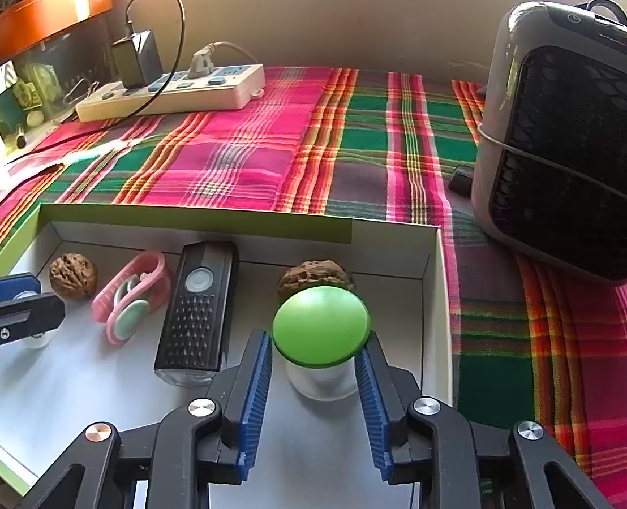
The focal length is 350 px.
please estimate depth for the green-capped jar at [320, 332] Roughly 11.1 centimeters from the viewpoint.
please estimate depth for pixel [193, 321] Roughly 12.8 centimeters from the viewpoint.
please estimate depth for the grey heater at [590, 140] Roughly 10.6 centimeters from the viewpoint.
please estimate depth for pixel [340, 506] Roughly 9.9 centimeters from the viewpoint.
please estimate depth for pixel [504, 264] Roughly 16.7 centimeters from the viewpoint.
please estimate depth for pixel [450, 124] Roughly 27.9 centimeters from the viewpoint.
